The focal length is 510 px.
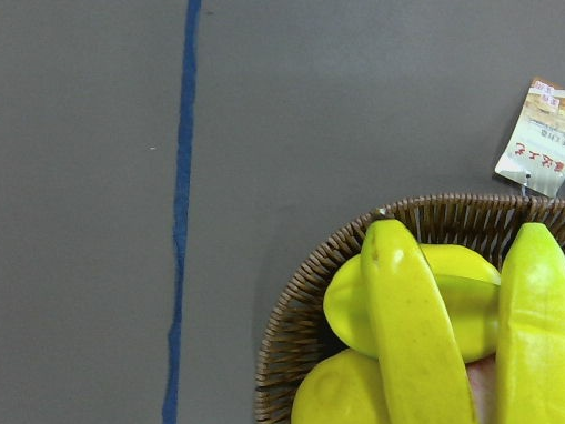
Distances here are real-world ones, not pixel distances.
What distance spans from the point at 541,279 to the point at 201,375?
21.9 cm

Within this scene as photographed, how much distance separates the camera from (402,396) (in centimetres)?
22.7

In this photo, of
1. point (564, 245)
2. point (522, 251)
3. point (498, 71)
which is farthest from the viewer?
point (498, 71)

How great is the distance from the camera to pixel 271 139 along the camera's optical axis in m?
0.347

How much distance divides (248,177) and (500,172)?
6.54 inches

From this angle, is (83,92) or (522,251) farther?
(83,92)

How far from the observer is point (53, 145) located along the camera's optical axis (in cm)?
35.8

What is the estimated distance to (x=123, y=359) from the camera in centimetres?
34.8

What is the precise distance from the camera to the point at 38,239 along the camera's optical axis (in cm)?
35.6

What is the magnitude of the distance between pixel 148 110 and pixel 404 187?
18.1cm

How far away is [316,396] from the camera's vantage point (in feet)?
0.910

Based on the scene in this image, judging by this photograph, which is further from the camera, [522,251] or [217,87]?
[217,87]

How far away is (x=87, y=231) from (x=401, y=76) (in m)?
0.237

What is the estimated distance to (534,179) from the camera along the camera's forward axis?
0.325 meters

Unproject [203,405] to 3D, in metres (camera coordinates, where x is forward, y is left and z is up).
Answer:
(0.343, 0.052, -0.127)

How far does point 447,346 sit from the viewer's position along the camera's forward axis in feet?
0.750

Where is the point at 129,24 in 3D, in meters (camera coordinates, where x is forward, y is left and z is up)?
(0.357, 0.105, 0.129)

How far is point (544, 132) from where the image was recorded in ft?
1.066

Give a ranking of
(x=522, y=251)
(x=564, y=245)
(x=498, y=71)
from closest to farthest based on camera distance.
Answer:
(x=522, y=251), (x=564, y=245), (x=498, y=71)

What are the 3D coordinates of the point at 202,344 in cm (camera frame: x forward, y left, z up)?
(34.4, 5.3, -8.8)

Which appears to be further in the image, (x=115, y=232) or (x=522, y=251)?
(x=115, y=232)

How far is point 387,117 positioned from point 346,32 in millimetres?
64

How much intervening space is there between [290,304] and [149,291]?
0.104 m
